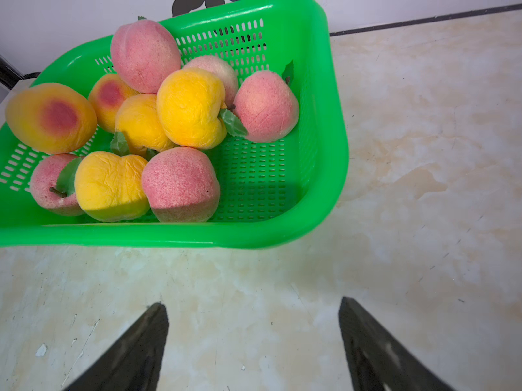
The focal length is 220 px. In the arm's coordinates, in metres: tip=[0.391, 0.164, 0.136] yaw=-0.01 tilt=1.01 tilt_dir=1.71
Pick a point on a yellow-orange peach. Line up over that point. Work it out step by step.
Yellow-orange peach: at (52, 117)
Spot straight below the gripper: (285, 321)
Offset right in the picture ≈ -0.221 m
Offset up in the picture ≈ 0.174 m
Picture right, in the arm's axes = (cos(yaw), sin(yaw)) = (cos(-0.01), sin(-0.01)) = (1.000, -0.010)
Picture up, in the arm's axes = (-sin(yaw), cos(yaw)) = (0.010, 1.000)
Move = offset right * picture right + offset up * picture up = -0.221 * (1.000, -0.010) + 0.174 * (0.010, 1.000) = (-0.219, 0.176) m
New position = tip + move = (0.391, 0.164) + (-0.219, 0.176) = (0.172, 0.340) m
Distance to move = sqrt((-0.219)^2 + 0.176^2) = 0.281 m
Lined up already (within 0.02 m)? 0.281 >= 0.02, so no
